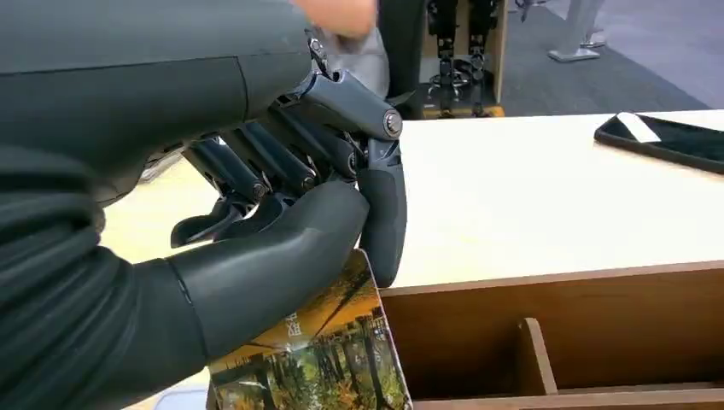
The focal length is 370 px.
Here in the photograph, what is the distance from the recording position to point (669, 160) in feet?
1.28

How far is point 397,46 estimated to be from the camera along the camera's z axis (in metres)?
0.85

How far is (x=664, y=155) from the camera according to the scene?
392mm

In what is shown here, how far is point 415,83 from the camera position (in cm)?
90.2
